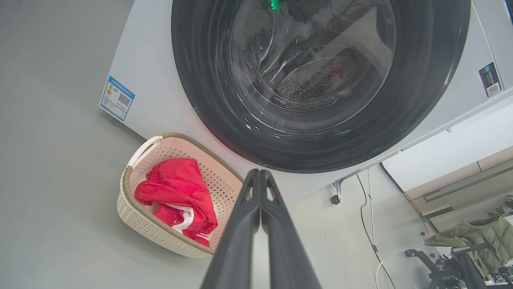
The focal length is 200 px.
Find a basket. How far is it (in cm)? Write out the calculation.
Pixel: (170, 145)
Endpoints: (154, 242), (201, 145)
Size in the image = √((201 - 154)² + (242 - 145)²) = 108 px
Real size ≈ 22.5 cm
Distance from the camera = focal length × real size / size in the image = 200 × 22.5 / 108 = 41.7 cm
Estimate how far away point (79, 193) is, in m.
0.374
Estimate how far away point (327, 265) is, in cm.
81.2
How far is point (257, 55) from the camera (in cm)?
39.0
